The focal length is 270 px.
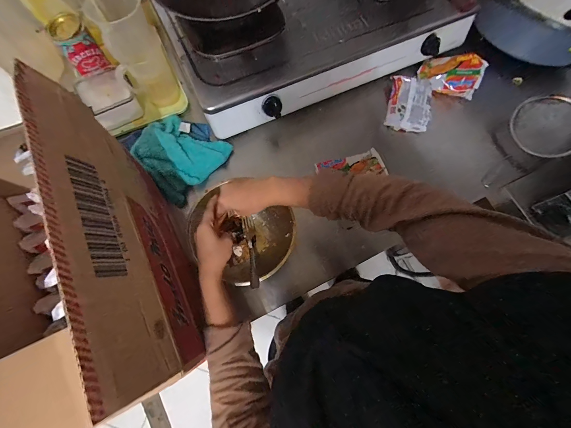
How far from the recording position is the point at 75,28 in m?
0.527

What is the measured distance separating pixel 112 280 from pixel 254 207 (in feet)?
0.716

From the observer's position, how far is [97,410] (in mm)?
187

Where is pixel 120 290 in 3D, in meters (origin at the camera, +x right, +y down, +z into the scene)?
(-0.157, 0.073, 0.254)

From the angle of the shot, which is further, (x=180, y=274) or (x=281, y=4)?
(x=281, y=4)

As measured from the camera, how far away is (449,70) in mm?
652

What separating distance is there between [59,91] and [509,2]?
3.050ft

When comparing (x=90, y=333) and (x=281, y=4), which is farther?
(x=281, y=4)

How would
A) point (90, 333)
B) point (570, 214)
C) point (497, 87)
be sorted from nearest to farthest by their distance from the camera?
point (90, 333) → point (570, 214) → point (497, 87)

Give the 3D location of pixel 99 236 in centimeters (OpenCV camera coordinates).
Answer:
(-18.5, 2.2, 26.3)

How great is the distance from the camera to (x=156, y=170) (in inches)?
21.28

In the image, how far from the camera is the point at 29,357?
0.958ft

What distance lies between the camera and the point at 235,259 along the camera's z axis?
1.747 feet

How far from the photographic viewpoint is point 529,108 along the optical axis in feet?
2.214

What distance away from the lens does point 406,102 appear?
2.053 ft

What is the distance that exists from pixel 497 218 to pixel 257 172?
1.654ft

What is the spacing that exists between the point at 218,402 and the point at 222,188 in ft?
0.961

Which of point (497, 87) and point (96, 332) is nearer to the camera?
point (96, 332)

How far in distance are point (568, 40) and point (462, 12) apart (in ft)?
1.145

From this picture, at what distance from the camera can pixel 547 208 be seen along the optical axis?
21.43 inches

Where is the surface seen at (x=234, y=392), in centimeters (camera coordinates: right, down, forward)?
(-6.4, 22.4, 33.5)

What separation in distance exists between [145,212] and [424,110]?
62.9 cm

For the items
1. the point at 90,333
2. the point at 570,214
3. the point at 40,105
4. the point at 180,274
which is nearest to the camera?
the point at 90,333
